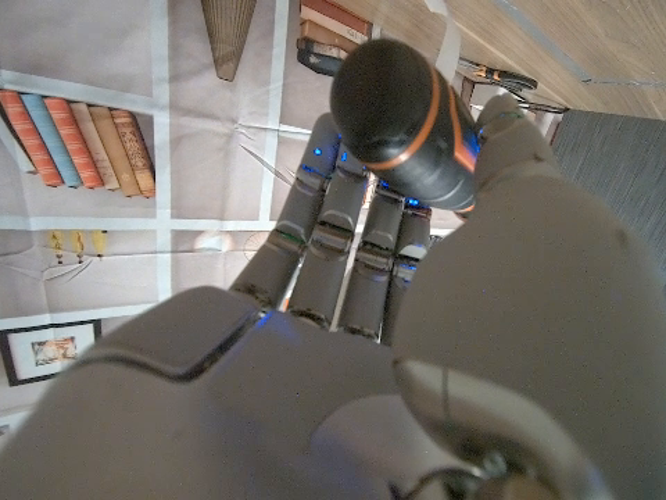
Pixel 4,421 lies at roughly 547 millimetres from the camera.
Comparing how far pixel 650,185 and pixel 224,146 are from the camera, the farther is pixel 650,185.
From pixel 647,228 to pixel 650,185 it is 187 millimetres.
Along the camera's viewing axis, pixel 185,22 is 436 millimetres out.
In camera coordinates, pixel 79,257 has a depth of 495 millimetres.
From where the picture was taken, pixel 104,309 is about 536 millimetres away.
